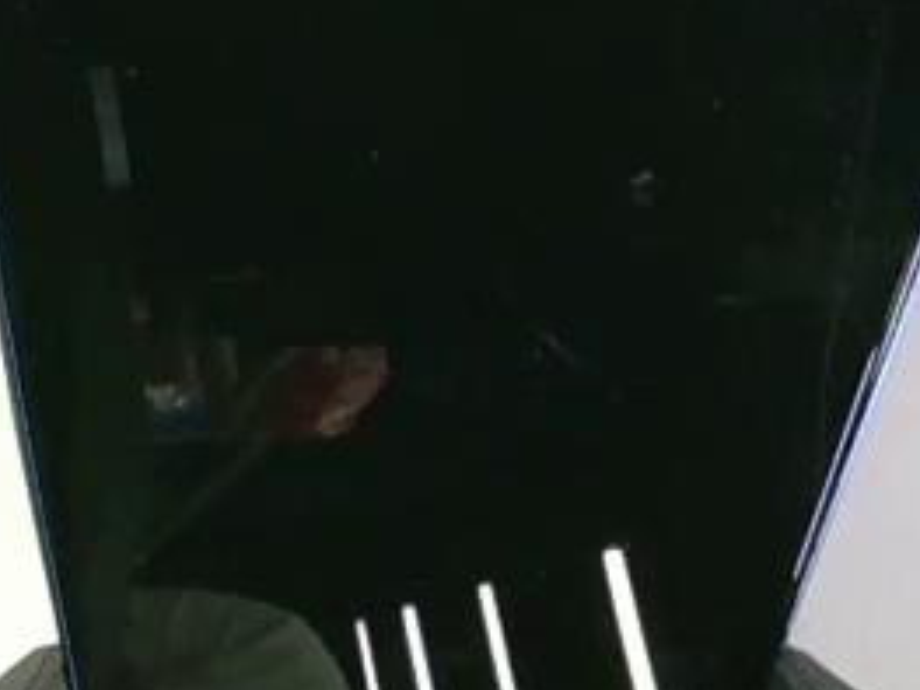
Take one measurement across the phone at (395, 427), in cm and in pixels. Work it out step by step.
Real size ≈ 7.0 cm
Endpoints: (20, 412), (855, 446)
Size in pixels = √((855 − 20)² + (446 − 412)²) = 836 px
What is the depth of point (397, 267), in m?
0.105
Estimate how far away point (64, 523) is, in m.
0.122
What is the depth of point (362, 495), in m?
0.122
